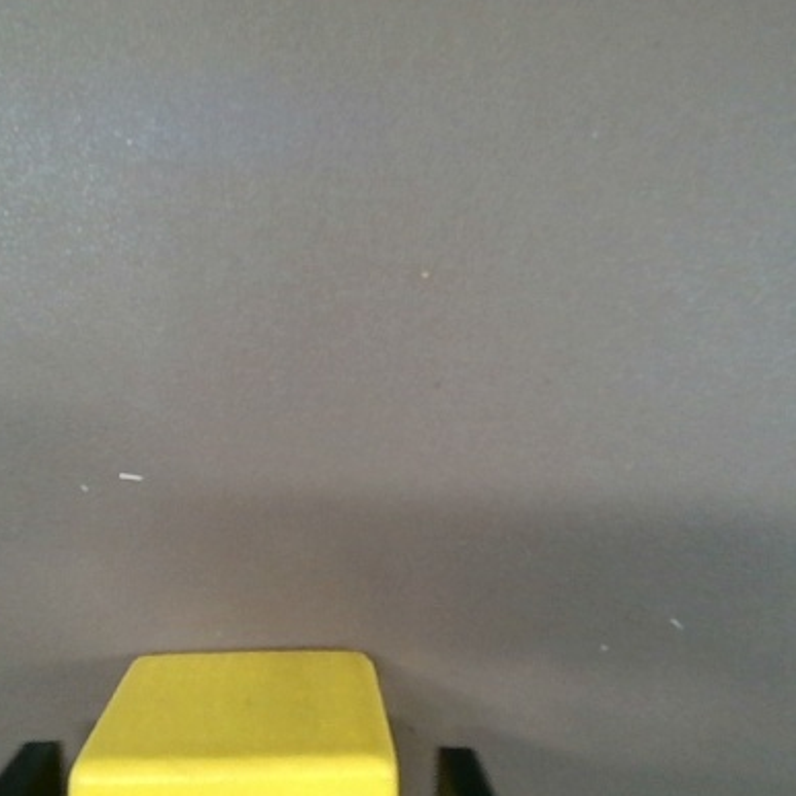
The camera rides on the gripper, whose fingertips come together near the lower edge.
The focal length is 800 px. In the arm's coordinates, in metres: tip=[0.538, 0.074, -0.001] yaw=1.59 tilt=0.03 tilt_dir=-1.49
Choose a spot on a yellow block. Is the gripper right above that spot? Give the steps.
Yellow block: at (235, 774)
Going straight down, the gripper lands at: (255, 780)
Error right in the image ≈ 0.001 m
Error up in the image ≈ 0.022 m
Image right, in the arm's axes = (cos(yaw), sin(yaw)) = (cos(1.59), sin(1.59)) = (-0.019, 1.000)
Image up, in the arm's axes = (-sin(yaw), cos(yaw)) = (-1.000, -0.019)
Move = error right · image right + error up · image up = 0.001 · (-0.019, 1.000) + 0.022 · (-1.000, -0.019) = (-0.022, 0.001) m
New position = tip + move = (0.538, 0.074) + (-0.022, 0.001) = (0.516, 0.075) m
Distance to move = √((-0.022)² + 0.001²) = 0.022 m
Lined up (within 0.02 m)? 0.022 ≥ 0.02, so no
